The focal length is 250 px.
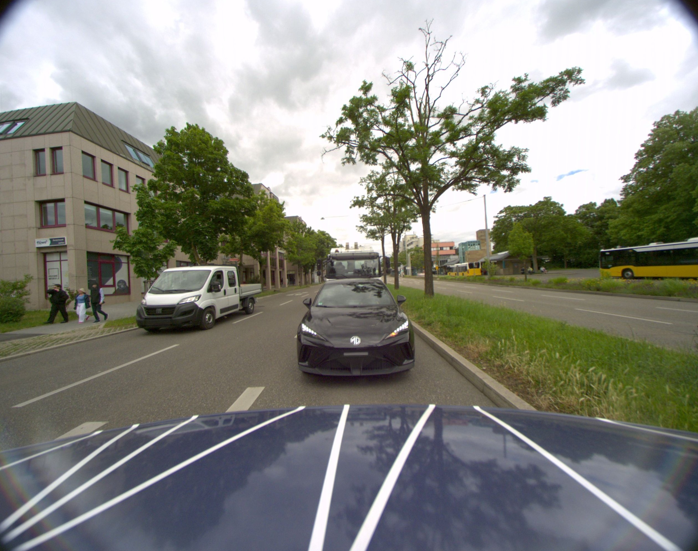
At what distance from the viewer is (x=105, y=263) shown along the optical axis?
1767 cm

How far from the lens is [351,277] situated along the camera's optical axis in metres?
9.62

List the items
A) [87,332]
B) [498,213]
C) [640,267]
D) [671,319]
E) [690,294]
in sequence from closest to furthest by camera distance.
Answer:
[671,319] → [87,332] → [690,294] → [640,267] → [498,213]

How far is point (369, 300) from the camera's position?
5515 mm

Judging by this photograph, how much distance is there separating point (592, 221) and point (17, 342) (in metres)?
80.8

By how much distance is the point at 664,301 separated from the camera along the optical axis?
1197 centimetres

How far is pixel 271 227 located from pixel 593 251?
209 feet

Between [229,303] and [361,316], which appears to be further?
[229,303]

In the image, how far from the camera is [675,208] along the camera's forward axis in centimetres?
2250

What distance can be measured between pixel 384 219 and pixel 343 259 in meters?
11.8

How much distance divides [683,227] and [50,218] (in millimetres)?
51544

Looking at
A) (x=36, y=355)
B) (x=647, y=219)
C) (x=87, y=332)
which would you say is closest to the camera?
(x=36, y=355)

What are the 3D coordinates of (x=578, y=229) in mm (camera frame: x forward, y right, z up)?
(38895, 34839, 7011)

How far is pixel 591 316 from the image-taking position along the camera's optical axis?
8759mm

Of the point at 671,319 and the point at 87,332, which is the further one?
the point at 87,332

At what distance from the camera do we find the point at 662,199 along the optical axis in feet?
81.4

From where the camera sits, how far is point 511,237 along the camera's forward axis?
79.2 ft

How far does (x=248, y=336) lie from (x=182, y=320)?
2.04m

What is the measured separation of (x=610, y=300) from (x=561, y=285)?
17.6 feet

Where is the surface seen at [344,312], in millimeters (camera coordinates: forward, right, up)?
(5522, -120, -813)

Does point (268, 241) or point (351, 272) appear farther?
point (268, 241)

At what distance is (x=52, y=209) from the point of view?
17.6 meters

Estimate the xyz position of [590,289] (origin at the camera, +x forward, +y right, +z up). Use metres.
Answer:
(16.45, 15.60, -0.93)
